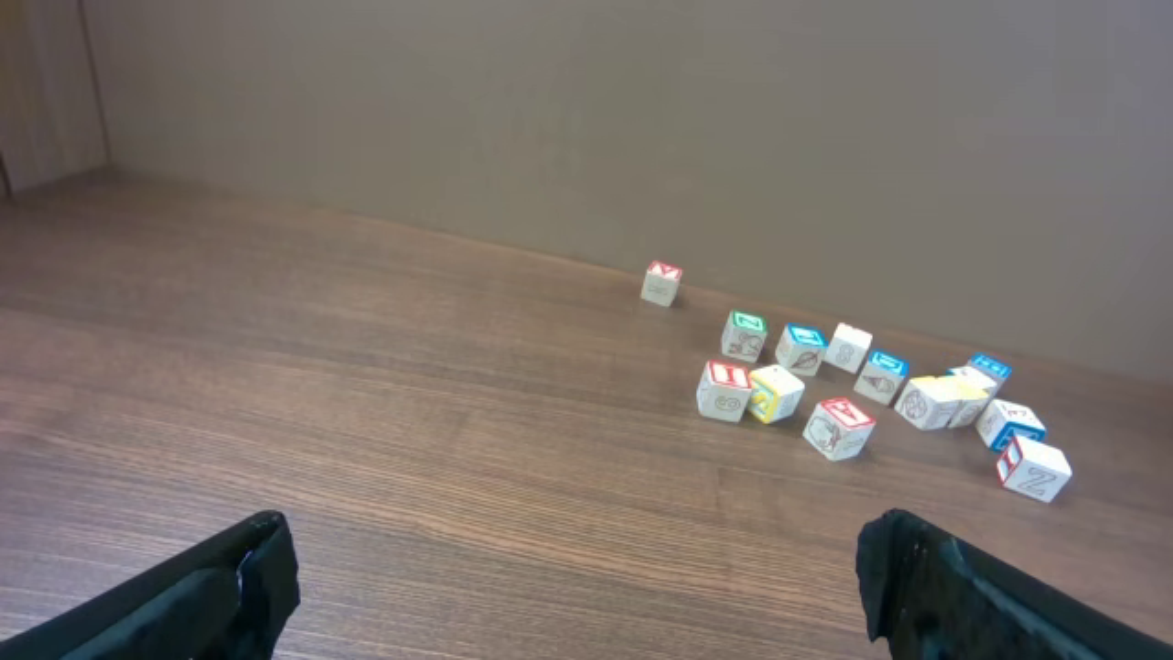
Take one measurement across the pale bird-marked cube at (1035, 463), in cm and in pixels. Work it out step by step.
True size ≈ 3.6 cm
Edge pixels: (1026, 493), (1042, 445)
Size in pixels = √((1042 - 1026)² + (493 - 445)²) = 51 px
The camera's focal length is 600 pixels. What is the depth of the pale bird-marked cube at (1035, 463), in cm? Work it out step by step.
Distance from the camera = focal length × true size / size in pixels = 600 × 3.6 / 51 = 42.4 cm
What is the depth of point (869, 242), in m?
0.60
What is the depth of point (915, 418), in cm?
47.5
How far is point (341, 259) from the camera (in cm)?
54.0
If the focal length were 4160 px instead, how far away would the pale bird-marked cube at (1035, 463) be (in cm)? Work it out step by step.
Distance from the camera = focal length × true size / size in pixels = 4160 × 3.6 / 51 = 293.6 cm
